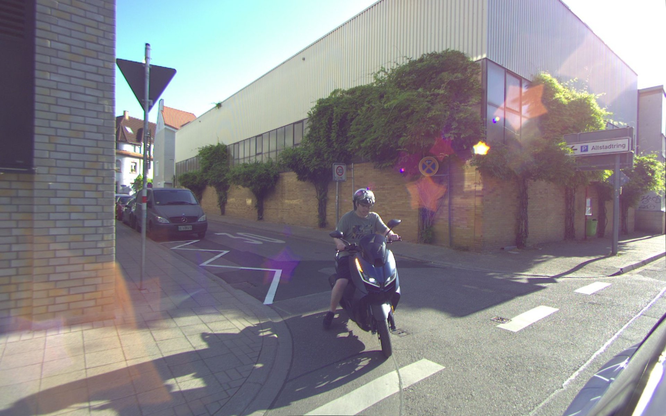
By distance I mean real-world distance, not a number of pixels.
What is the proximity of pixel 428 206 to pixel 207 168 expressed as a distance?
64.7 ft

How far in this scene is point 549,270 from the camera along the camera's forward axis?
7.98 metres

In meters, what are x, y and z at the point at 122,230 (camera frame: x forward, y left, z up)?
(14.14, 8.45, -1.03)

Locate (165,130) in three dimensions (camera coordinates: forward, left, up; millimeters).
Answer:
(43585, 20684, 8906)

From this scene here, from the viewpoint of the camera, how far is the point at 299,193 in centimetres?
1787

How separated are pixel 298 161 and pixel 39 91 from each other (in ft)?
38.5

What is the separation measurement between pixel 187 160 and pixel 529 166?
32.1 metres

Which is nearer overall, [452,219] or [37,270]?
[37,270]

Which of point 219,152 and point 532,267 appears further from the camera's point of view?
point 219,152

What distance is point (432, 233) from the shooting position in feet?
36.3

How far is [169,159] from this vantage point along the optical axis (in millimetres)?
43907

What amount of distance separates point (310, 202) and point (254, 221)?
4937 mm

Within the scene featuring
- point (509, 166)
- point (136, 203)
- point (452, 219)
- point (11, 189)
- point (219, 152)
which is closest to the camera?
point (11, 189)

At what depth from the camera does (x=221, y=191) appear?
2600cm

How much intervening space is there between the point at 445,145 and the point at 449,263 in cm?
375

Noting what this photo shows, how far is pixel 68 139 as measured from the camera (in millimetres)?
3813

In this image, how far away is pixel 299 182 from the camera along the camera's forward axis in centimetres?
1787

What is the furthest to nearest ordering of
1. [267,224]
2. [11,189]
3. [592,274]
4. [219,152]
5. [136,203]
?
[219,152]
[267,224]
[136,203]
[592,274]
[11,189]

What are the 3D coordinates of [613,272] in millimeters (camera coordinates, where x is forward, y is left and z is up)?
(7918, -6556, -1513)

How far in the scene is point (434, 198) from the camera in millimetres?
11204

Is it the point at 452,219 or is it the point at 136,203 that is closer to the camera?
the point at 452,219

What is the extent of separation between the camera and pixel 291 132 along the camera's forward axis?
18.6m

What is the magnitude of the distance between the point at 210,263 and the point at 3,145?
15.9 feet
